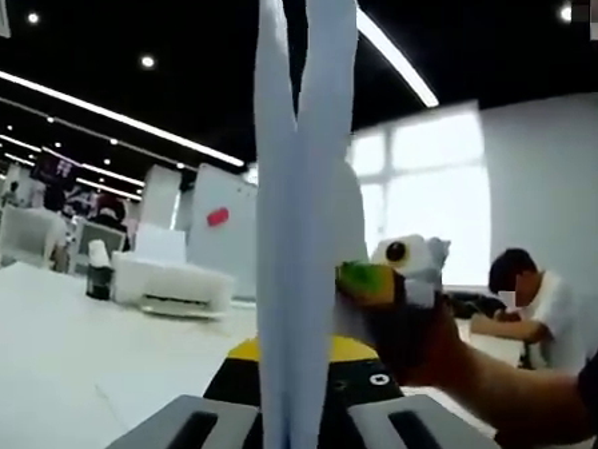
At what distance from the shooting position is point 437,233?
235.9cm

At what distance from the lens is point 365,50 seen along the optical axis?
2.167 metres

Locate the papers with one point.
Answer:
(298,226)

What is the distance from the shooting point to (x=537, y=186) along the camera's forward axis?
1.703 m

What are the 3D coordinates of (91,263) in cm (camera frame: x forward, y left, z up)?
(67.0, 61.8, -13.3)

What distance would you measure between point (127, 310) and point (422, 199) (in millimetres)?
2559

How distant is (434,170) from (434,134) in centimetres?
40.9

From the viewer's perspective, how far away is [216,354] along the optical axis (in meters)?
0.527

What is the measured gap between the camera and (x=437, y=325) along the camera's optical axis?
237mm

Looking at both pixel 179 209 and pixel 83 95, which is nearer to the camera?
pixel 83 95

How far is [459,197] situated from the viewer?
2247 mm

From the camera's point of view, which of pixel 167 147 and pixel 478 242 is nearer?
pixel 478 242

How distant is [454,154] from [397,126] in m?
0.831

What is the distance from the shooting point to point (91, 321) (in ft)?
1.550

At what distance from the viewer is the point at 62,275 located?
0.736 m

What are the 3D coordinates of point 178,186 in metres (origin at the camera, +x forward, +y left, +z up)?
(4.888, 2.257, 0.681)

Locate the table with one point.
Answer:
(18, 373)

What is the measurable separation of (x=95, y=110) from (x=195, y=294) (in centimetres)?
380.1

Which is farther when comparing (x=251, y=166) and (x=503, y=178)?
(x=251, y=166)
